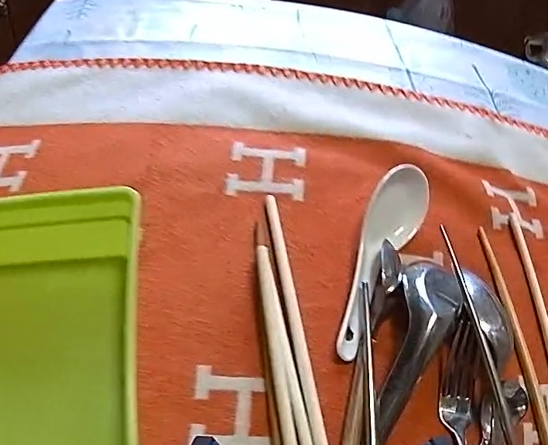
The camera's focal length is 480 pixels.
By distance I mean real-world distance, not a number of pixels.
Straight-line distance, the point at [111, 210] to the point at [114, 174]: 6.9 cm.
Straight-line distance, the point at [224, 193] to the point at [346, 385]: 13.1 cm.
Straight-line distance, the point at [416, 74] to the point at [25, 321]: 36.2 cm.
From the camera's viewpoint, the farther of the point at [346, 385] and the point at [82, 148] is the point at [82, 148].
